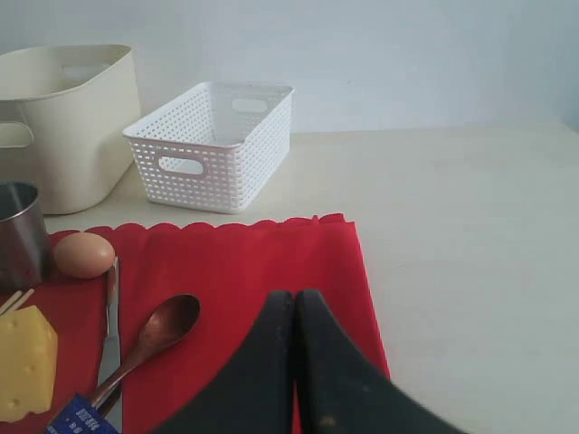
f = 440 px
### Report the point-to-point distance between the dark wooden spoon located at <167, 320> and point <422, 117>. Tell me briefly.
My estimate is 50.9 cm.

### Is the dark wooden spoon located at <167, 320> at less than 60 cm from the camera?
Yes

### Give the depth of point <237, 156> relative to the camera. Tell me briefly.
Roughly 46.6 cm from the viewpoint.

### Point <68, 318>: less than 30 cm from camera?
No

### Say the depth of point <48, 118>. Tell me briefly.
Its depth is about 45.5 cm.

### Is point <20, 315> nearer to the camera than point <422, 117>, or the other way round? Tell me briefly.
Point <20, 315>, I think.

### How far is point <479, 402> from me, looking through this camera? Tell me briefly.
The camera is 30.6 cm from point <479, 402>.

